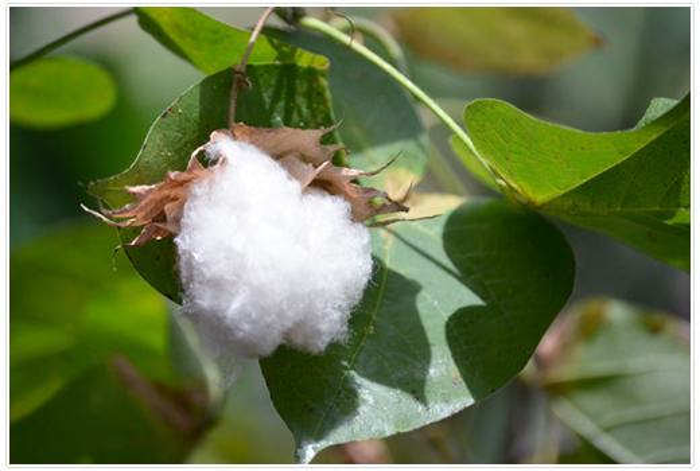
[request] what length is the brown dried husk near (272,143)
Tell me briefly.
[reply] 8.7 cm end to end.
[request] Measure how far the brown dried husk near (272,143) and the green leaf near (428,327) are from each other. Tell me briefly.
[reply] It comes to 7.2 cm.
[request] What's the distance from my viewpoint to the green leaf near (428,327)? Tell me briefly.
[reply] About 27.9 cm from the camera.
